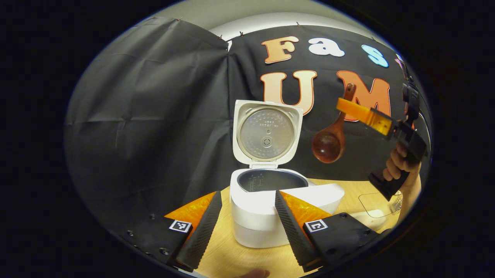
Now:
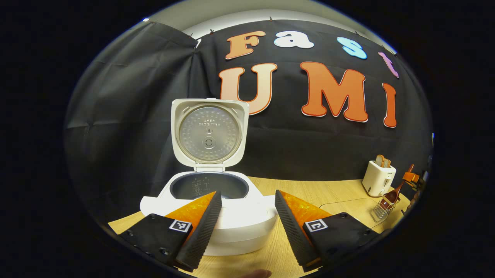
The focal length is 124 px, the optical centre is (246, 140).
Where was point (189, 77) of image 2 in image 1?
[228, 79]
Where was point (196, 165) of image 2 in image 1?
[252, 163]
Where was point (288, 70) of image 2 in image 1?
[326, 78]
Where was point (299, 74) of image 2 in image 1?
[336, 82]
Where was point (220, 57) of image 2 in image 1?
[259, 61]
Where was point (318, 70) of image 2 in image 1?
[352, 78]
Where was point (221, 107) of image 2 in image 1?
[280, 110]
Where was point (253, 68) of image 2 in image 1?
[295, 74]
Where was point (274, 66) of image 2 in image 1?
[314, 73]
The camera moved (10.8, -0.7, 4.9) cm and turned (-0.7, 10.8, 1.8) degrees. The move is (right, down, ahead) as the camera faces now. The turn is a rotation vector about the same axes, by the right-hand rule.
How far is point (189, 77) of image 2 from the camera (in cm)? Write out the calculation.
Match in image 1: (228, 79)
Lens distortion: too large to triangulate
Depth: about 72.4 cm
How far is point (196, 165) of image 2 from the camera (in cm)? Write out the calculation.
Match in image 1: (252, 163)
Lens distortion: too large to triangulate
Depth: about 37.9 cm
